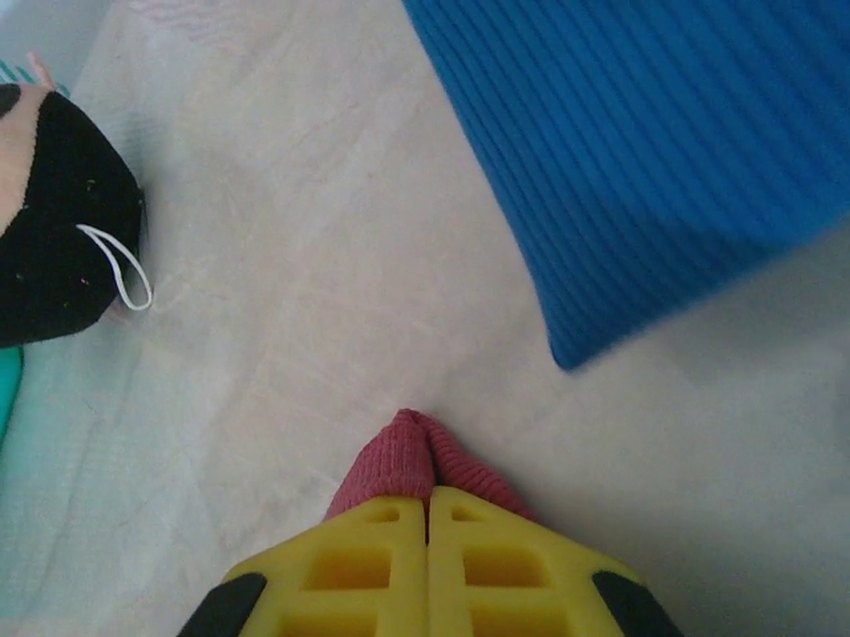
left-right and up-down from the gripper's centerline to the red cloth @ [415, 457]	0.2 cm to the left, 1.0 cm up
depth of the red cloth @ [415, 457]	9.2 cm
